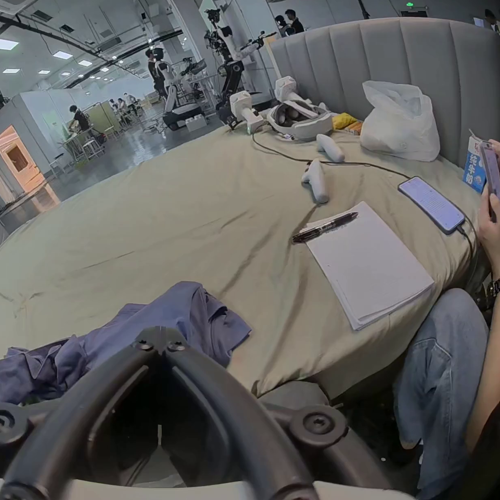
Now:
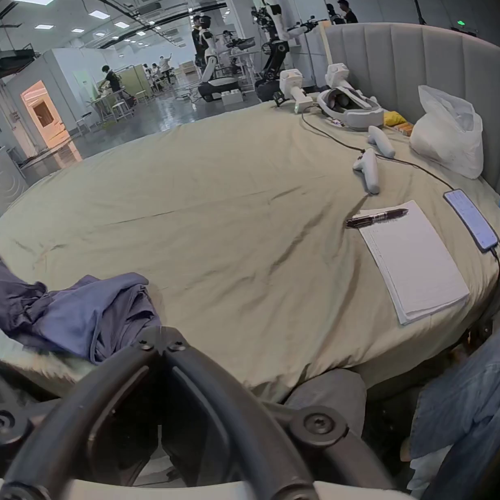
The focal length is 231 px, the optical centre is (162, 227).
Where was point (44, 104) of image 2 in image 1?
[18, 148]
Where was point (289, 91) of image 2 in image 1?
[240, 113]
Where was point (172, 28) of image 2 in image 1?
[135, 61]
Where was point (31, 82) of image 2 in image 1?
[2, 128]
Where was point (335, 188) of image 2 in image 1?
[282, 205]
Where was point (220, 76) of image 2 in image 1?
[183, 103]
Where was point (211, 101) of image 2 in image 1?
[176, 129]
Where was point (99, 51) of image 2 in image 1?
[66, 90]
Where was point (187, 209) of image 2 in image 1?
[146, 248]
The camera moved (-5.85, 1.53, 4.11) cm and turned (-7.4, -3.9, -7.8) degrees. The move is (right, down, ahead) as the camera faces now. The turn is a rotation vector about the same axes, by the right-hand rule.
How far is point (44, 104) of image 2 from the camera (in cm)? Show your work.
In image 1: (18, 148)
Lens distortion: too large to triangulate
Depth ≈ 612.6 cm
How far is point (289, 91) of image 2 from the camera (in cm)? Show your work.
In image 1: (240, 113)
Lens distortion: too large to triangulate
Depth ≈ 78.3 cm
